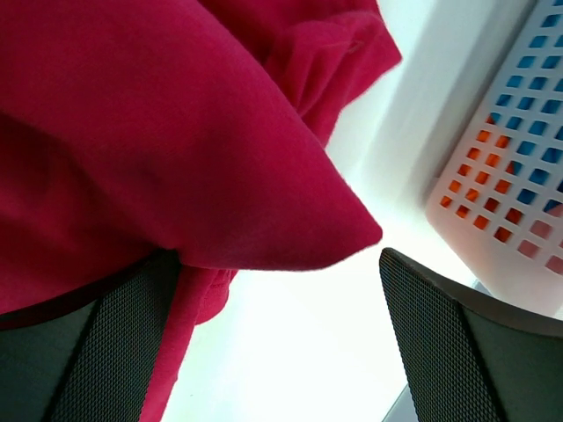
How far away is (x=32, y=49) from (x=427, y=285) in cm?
12.8

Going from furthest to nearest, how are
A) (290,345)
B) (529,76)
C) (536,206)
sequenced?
1. (290,345)
2. (529,76)
3. (536,206)

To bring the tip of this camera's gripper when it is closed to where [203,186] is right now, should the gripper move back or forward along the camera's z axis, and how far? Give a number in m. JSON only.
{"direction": "back", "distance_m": 0.037}

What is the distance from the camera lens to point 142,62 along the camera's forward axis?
9.7cm

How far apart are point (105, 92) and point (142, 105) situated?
1.1 centimetres

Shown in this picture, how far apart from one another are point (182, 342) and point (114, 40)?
4.55 inches

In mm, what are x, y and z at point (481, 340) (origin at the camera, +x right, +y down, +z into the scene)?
(42, 28, 72)

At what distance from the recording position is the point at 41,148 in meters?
0.109

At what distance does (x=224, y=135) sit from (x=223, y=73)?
0.060 ft

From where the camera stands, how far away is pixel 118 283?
3.89 inches

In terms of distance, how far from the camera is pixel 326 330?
0.248 meters

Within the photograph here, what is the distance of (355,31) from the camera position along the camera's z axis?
0.131 meters

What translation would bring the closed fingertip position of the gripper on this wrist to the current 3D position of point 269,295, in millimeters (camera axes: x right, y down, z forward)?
(-5, 32, 52)

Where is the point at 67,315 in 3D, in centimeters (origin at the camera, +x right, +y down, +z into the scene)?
(-4.7, 2.3, 7.5)

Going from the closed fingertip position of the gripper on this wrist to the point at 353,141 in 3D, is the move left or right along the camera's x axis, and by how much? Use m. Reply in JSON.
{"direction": "right", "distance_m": 0.039}

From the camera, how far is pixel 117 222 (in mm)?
122

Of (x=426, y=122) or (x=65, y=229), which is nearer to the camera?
(x=65, y=229)

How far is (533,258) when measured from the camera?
151mm

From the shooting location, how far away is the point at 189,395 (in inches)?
8.25

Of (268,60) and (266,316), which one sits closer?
(268,60)

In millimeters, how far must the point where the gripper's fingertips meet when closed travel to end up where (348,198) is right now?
45

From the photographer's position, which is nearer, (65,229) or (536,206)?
(65,229)

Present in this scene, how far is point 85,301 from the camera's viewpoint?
3.38 inches

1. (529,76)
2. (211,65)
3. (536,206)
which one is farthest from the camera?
(529,76)

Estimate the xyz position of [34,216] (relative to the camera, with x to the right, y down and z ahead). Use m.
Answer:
(-0.083, 0.002, 0.114)

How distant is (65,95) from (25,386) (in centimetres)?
7.5
